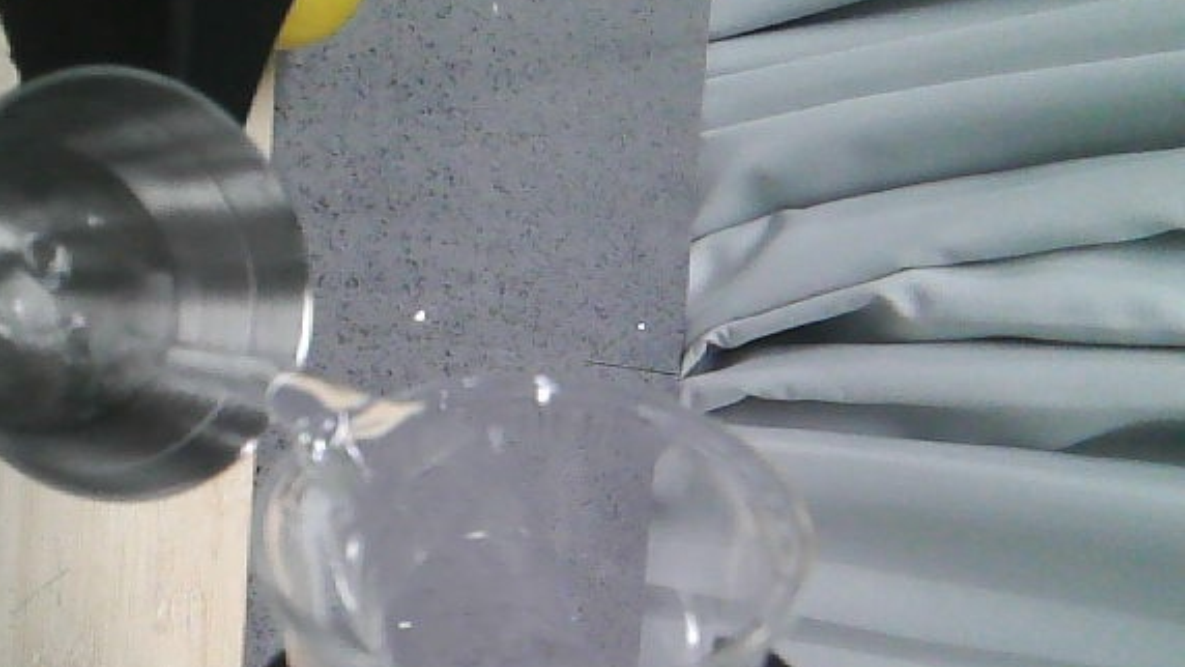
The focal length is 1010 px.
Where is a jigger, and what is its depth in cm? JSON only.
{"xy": [98, 280], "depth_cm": 12.6}
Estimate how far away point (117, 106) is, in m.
0.110
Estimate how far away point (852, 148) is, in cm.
55.4
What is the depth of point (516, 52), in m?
0.480
